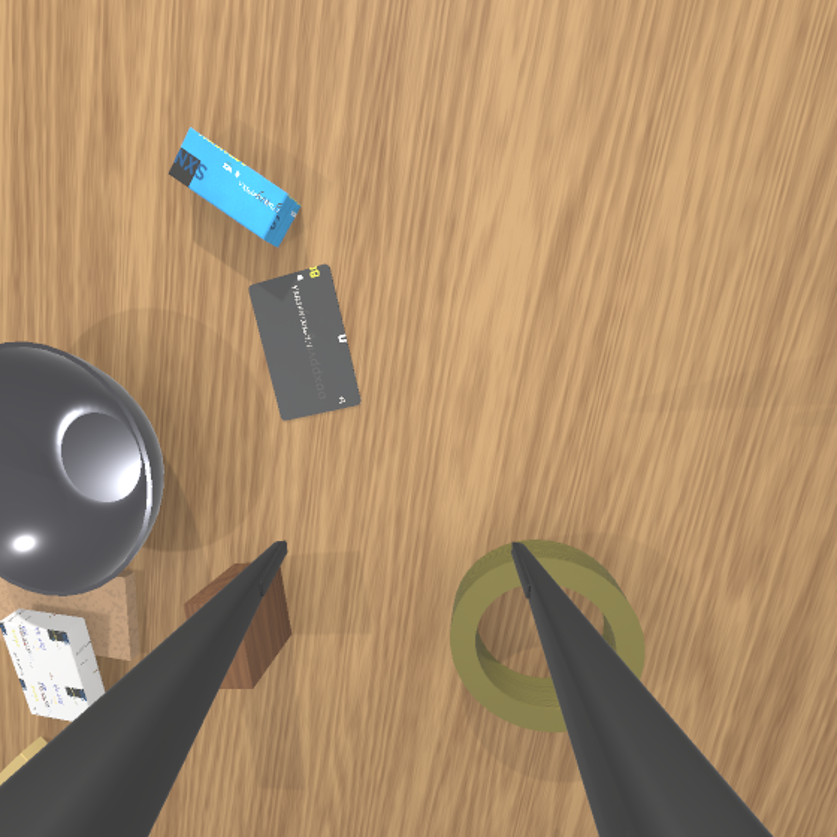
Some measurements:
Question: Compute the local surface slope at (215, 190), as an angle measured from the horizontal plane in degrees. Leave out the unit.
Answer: 0

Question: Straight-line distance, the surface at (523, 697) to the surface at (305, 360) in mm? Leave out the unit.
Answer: 238

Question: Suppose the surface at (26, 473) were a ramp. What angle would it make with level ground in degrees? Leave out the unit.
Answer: 41

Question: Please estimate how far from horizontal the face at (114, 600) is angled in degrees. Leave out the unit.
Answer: 0

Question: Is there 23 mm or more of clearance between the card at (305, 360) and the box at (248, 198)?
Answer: No

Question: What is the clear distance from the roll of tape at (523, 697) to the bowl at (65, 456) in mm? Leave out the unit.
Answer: 181

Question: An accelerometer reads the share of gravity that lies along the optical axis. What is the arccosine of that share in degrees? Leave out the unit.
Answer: 12

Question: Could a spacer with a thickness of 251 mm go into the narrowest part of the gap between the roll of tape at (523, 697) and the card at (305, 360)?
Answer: No

